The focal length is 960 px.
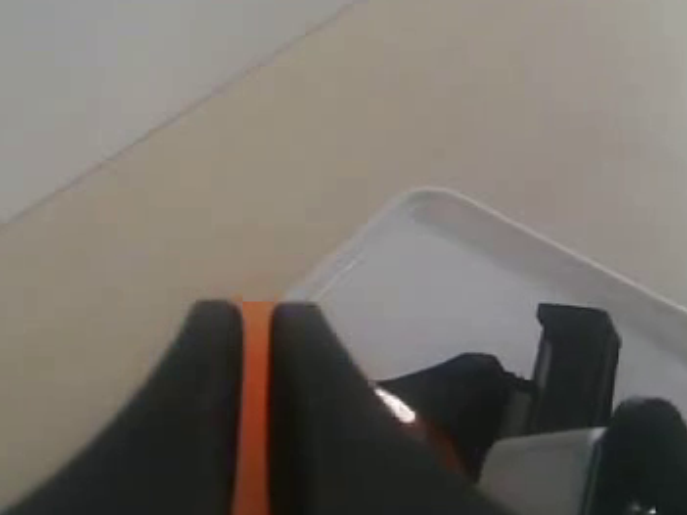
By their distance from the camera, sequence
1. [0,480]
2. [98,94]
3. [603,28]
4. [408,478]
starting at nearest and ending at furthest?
[408,478] → [0,480] → [98,94] → [603,28]

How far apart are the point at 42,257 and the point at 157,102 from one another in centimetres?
13.1

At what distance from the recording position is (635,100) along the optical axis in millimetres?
691

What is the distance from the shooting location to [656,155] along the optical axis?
2.128 feet

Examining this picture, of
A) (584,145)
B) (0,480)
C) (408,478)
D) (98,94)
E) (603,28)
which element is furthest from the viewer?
(603,28)

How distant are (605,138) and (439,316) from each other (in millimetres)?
199

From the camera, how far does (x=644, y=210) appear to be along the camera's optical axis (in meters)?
0.61

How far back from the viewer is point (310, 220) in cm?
60.2

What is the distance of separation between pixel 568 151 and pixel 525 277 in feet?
0.39

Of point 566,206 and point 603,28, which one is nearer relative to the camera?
point 566,206

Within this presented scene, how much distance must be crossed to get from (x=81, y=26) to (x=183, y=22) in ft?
0.28

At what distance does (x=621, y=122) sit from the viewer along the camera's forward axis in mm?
673

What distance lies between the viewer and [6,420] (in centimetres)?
48.9

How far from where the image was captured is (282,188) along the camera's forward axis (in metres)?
0.62

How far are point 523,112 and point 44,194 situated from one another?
0.33 meters

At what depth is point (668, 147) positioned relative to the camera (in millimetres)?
656

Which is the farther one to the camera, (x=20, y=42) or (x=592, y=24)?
(x=592, y=24)

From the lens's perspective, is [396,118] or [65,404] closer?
[65,404]

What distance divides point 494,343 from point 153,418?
46.3cm

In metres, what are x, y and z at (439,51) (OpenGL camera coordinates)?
(0.074, 0.157, -0.734)

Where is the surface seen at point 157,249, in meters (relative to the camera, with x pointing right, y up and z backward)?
(-0.112, 0.004, -0.577)

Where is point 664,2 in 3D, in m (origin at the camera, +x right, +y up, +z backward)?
(0.257, 0.205, -0.782)

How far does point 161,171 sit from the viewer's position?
626mm
